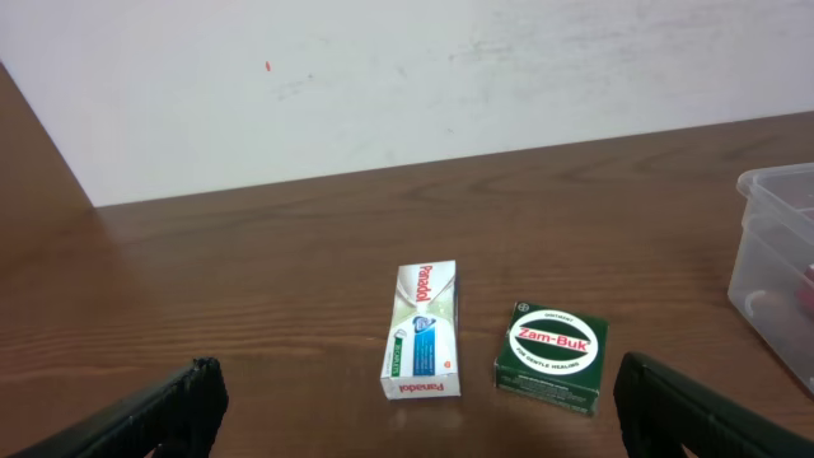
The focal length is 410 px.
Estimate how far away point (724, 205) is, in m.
0.411
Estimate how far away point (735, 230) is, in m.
0.377
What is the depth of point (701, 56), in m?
0.531
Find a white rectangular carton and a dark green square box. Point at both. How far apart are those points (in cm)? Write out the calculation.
White rectangular carton: at (420, 368), depth ≈ 26.8 cm
Dark green square box: at (550, 360), depth ≈ 26.0 cm
Offset in the image plane ≈ 8.2 cm
Depth offset = 26.8 − 26.0 = 0.8 cm
Distance = √(offset in the image plane² + depth offset²) = √(8.2² + 0.8²) = 8.2 cm
